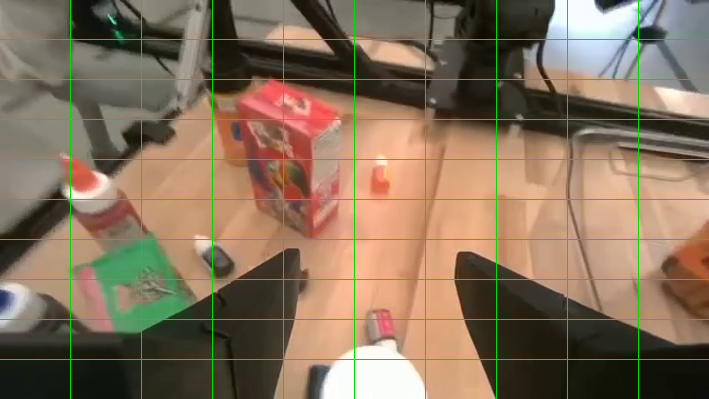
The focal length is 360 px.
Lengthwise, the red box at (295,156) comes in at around 5.3 in.
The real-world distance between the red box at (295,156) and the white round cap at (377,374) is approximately 6.7 in.
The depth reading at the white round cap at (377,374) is 6.2 in.
